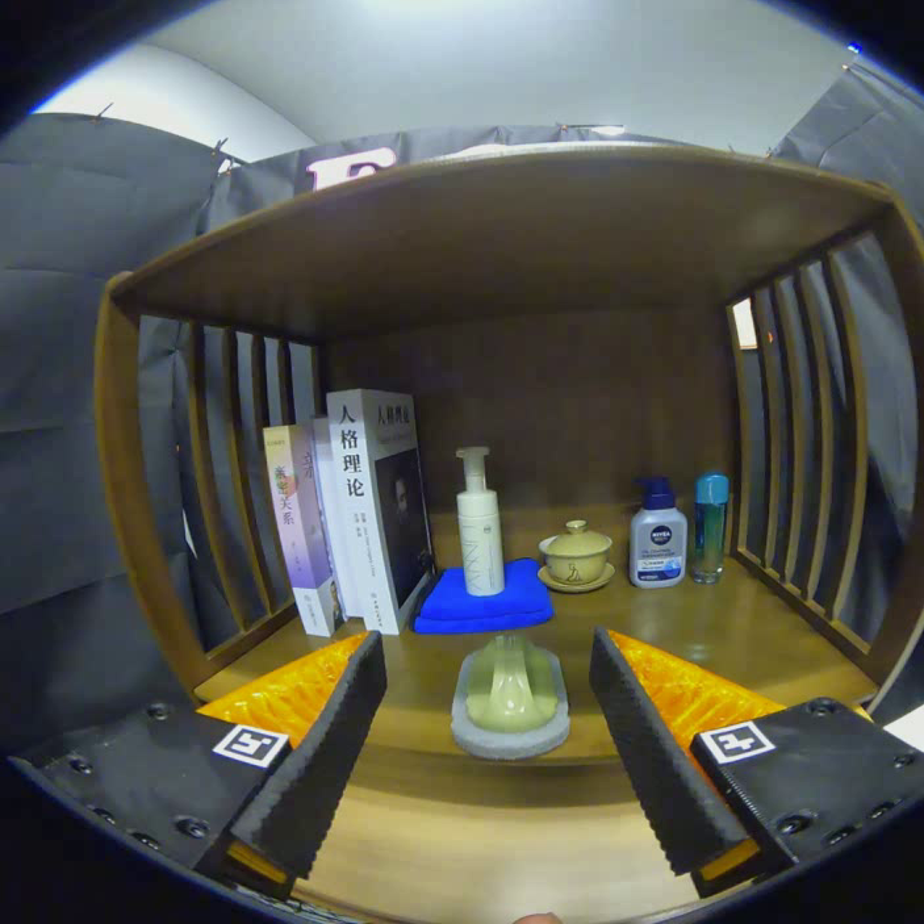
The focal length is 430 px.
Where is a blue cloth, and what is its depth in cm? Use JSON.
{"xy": [458, 613], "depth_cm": 38.6}
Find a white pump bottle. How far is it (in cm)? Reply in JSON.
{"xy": [475, 501], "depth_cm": 42.8}
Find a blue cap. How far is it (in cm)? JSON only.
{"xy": [714, 485], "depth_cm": 40.0}
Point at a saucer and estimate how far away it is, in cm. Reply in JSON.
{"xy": [585, 586], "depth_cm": 43.0}
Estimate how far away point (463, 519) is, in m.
0.435
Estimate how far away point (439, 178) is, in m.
0.168
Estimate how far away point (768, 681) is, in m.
0.230
